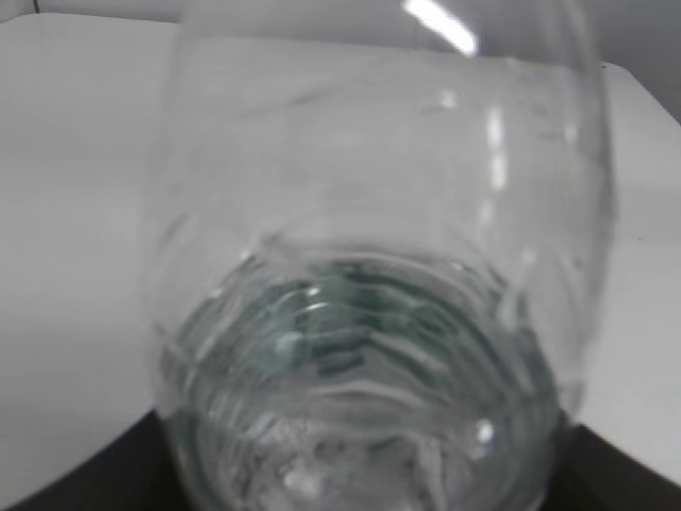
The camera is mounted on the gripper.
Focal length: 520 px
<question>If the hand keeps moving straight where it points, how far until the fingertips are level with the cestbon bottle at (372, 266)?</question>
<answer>112 millimetres from the fingertips.</answer>
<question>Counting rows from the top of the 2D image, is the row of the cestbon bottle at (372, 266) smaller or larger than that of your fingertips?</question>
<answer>The row number is smaller for the cestbon bottle at (372, 266).</answer>
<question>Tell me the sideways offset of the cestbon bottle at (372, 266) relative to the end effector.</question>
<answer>Something like 11 millimetres to the right.</answer>
